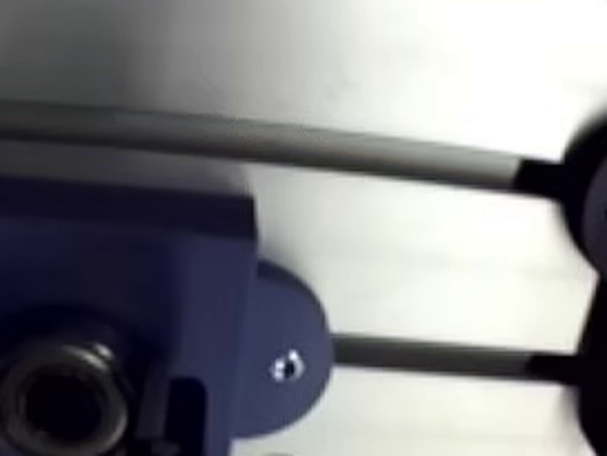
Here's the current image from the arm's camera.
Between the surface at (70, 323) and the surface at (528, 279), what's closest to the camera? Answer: The surface at (70, 323).
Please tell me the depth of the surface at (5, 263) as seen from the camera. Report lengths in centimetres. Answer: 17 centimetres.
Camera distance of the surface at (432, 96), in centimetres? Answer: 19 centimetres.
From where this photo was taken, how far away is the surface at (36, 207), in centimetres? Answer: 17 centimetres.
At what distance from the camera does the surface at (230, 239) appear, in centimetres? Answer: 17 centimetres.
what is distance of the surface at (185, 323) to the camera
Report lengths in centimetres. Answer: 17 centimetres.
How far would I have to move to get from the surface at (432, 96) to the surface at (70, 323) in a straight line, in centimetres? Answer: 9 centimetres.
